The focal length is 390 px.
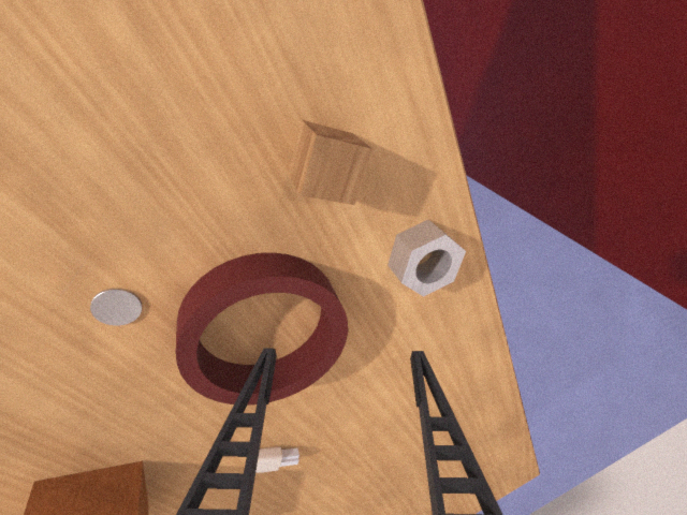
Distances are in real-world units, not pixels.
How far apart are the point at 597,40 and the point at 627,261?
0.39m

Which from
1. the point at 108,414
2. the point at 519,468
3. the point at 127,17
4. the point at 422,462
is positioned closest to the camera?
the point at 127,17

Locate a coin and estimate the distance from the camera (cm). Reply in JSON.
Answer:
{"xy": [116, 306], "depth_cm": 20.0}

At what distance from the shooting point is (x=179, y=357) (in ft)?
0.67

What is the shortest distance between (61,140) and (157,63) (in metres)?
0.05

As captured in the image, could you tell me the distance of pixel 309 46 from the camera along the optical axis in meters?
0.17

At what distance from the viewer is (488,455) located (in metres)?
0.46

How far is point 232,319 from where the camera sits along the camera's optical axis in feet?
0.76

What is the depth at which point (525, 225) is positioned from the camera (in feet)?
5.20

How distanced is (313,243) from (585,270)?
205.8 cm

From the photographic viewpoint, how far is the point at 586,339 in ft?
7.40

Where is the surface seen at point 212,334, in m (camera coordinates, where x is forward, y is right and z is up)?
(0.232, -0.079, -0.046)

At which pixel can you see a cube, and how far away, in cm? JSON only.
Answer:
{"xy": [329, 163], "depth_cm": 16.9}

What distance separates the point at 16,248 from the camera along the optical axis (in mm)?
172

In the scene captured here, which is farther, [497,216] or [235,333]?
[497,216]

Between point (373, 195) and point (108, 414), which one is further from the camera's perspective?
point (108, 414)

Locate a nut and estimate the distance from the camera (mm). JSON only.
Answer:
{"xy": [430, 268], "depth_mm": 250}

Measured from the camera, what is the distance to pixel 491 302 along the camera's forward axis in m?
0.30

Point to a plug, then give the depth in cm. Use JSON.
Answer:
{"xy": [276, 458], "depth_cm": 30.1}

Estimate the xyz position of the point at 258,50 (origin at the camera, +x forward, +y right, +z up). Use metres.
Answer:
(0.162, -0.036, 0.087)

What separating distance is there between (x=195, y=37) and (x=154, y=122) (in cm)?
3.9
